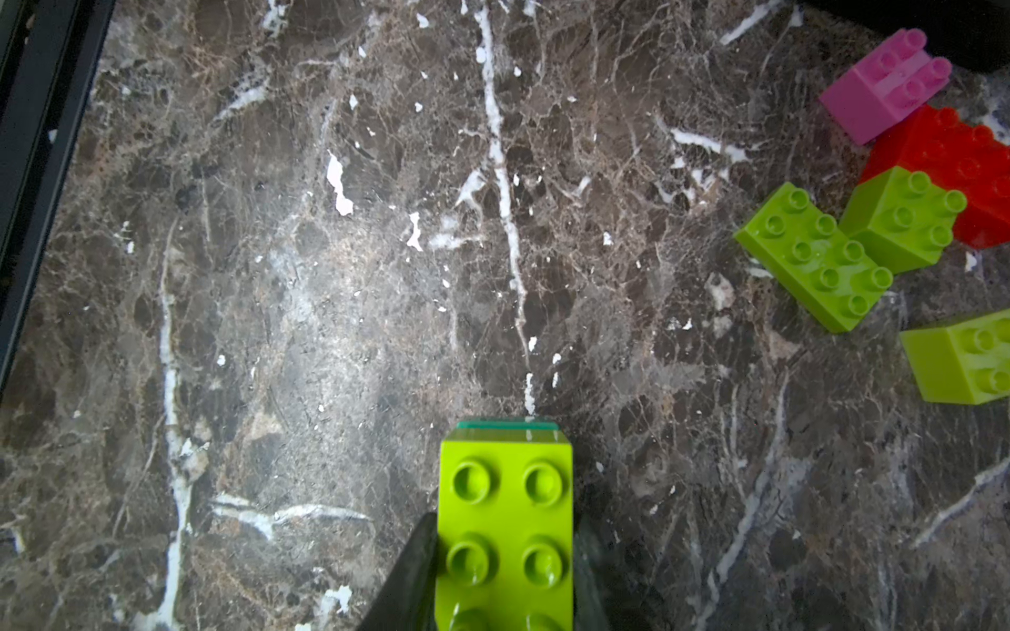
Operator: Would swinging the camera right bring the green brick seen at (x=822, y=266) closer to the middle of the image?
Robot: yes
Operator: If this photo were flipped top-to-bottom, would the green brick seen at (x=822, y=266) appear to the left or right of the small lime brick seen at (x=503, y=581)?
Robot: right
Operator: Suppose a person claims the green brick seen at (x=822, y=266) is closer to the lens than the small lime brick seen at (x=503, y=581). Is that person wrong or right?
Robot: wrong
